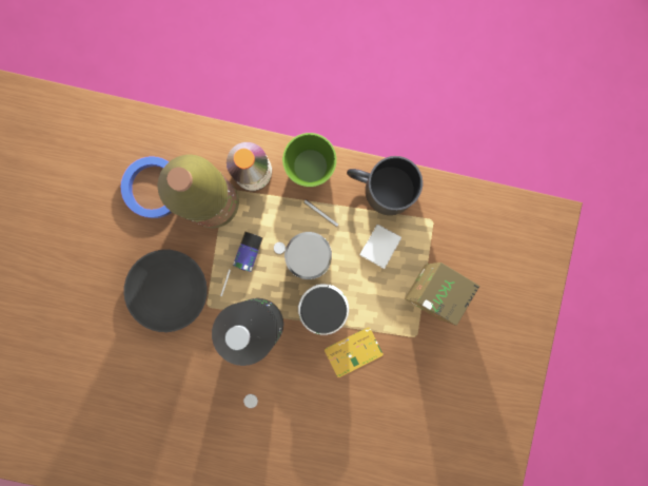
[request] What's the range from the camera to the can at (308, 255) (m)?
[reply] Roughly 1.2 m
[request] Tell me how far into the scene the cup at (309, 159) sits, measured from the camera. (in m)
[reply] Roughly 1.3 m
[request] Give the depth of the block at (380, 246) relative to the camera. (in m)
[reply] Roughly 1.3 m
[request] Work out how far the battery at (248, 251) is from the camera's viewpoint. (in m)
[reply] Roughly 1.3 m
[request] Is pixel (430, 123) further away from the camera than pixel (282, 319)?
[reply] Yes
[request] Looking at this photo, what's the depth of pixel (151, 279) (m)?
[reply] Roughly 1.3 m
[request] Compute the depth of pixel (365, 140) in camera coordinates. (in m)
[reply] Roughly 2.2 m
